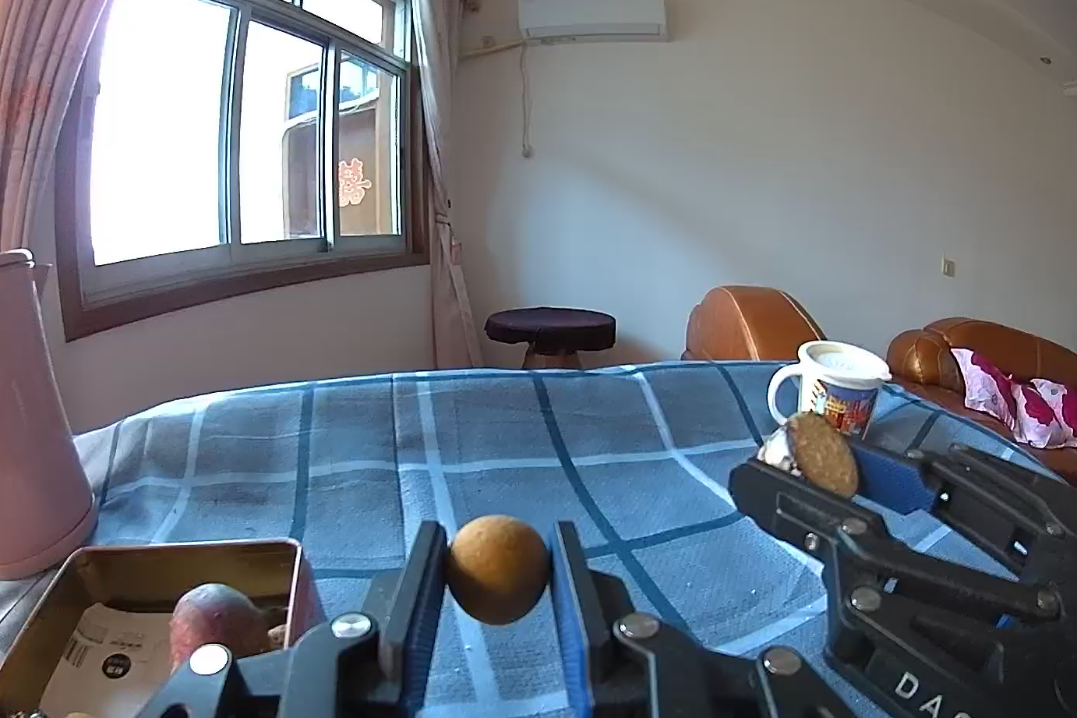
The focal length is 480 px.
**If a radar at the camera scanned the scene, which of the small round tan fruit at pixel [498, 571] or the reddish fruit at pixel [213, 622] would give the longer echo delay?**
The reddish fruit

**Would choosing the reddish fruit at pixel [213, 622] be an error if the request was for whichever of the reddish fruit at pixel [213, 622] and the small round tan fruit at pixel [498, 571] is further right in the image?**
Yes

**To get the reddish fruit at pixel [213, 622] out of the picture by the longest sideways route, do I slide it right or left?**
Right

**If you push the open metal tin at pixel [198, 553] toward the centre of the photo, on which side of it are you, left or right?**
Left

